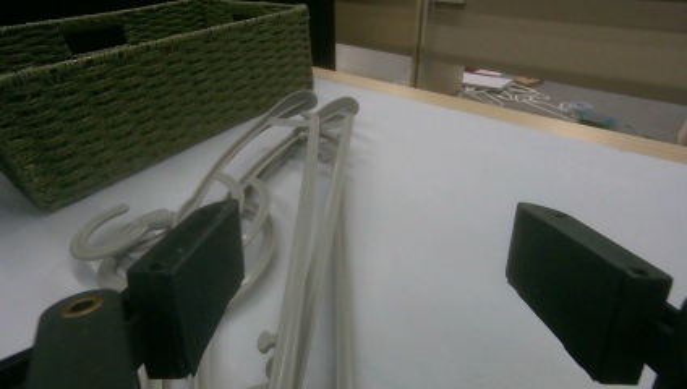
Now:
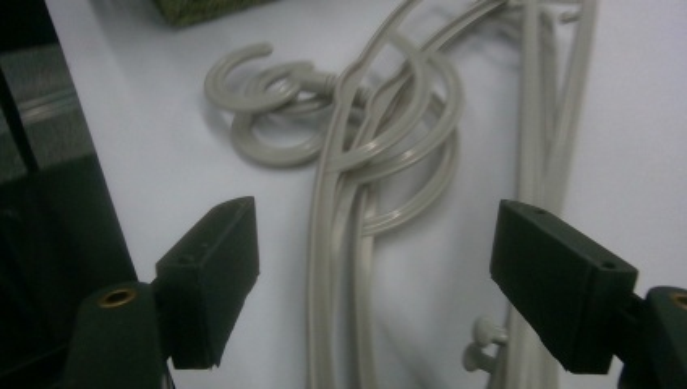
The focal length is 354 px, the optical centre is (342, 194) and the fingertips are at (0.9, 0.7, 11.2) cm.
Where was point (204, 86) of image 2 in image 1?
[70, 248]
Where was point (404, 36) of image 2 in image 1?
[228, 174]
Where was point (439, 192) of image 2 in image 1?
[267, 262]
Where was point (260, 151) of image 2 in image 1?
[121, 284]
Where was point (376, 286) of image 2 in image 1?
[222, 353]
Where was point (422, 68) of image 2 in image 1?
[240, 197]
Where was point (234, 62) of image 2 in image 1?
[97, 223]
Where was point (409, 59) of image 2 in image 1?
[230, 191]
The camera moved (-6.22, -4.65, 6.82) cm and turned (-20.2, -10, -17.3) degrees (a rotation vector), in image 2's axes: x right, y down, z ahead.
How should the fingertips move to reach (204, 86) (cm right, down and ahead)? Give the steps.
Same point in image 1: (70, 248)
Lens distortion: too large to triangulate
Depth ≈ 22.8 cm
Right of the camera = (x - centre x) * depth / focal length = (204 - 342) * 22.8 / 354 = -8.9 cm
Down from the camera = (y - centre y) * depth / focal length = (86 - 194) * 22.8 / 354 = -7.0 cm
Offset = (right, down, depth) - fingertips = (-8.9, -7.0, 22.8) - (0.9, 0.7, 11.2) = (-9.8, -7.7, 11.6) cm
Between the fingers? no
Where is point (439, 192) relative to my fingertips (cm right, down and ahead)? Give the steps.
Same point in image 1: (267, 262)
Lens distortion: small
Corrected for the turn = (267, 262) rotated by (20.2, 10, 17.3) degrees = (332, 122)
Parallax in x = 332 - 439 = -107 px
Pixels from centre = 332 - 342 = -10 px
Depth = (focal length * move right - pixels from centre * move ahead) / parallax = (354 * (-6.22) - (-10) * 6.82) / (-107) = (-2201.88 - (-68.2)) / (-107) = -2133.68 / (-107) = 19.9 cm
Right of the camera = (x - centre x) * depth / focal length = (439 - 342) * 19.9 / 354 = 5.5 cm
Down from the camera = (y - centre y) * depth / focal length = (192 - 194) * 19.9 / 354 = -0.1 cm
Offset = (right, down, depth) - fingertips = (5.5, -0.1, 19.9) - (0.9, 0.7, 11.2) = (4.6, -0.8, 8.7) cm
Between the fingers? no
